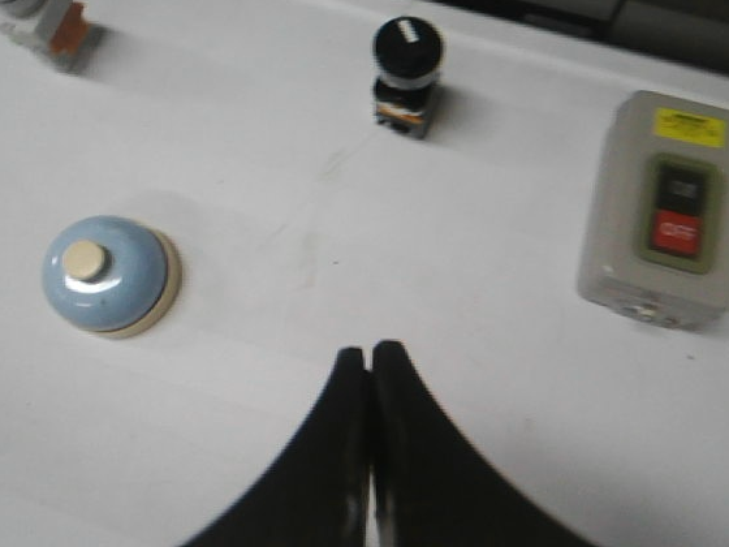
Question: Which is smaller in real life, the grey switch box near x=660, y=261 or the red button near x=674, y=231?
Answer: The red button

Question: Hey, how would you shift the grey switch box near x=660, y=261 so it ends up where the red button near x=674, y=231 is? Use the camera's left/right, up/down and forward/back.
Answer: Right 0.8 cm, up 1.3 cm and forward 0.4 cm

